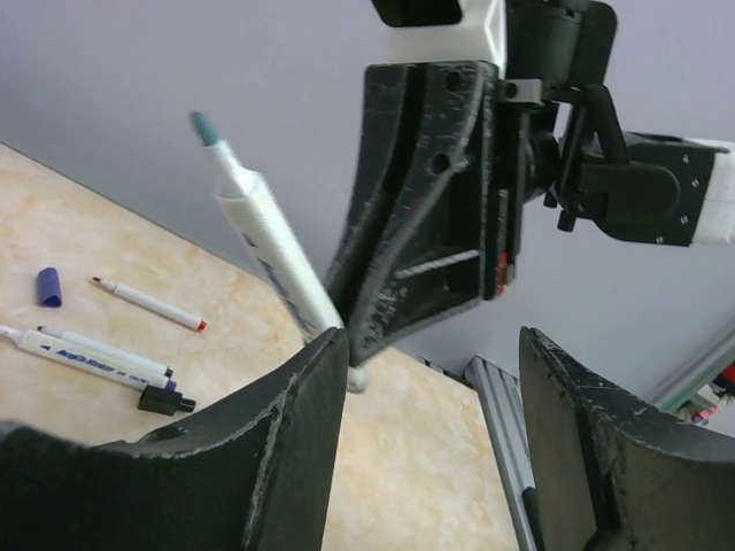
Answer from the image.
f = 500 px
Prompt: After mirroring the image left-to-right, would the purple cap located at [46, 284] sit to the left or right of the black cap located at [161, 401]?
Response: right

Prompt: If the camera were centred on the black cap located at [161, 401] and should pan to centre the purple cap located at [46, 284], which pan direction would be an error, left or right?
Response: right

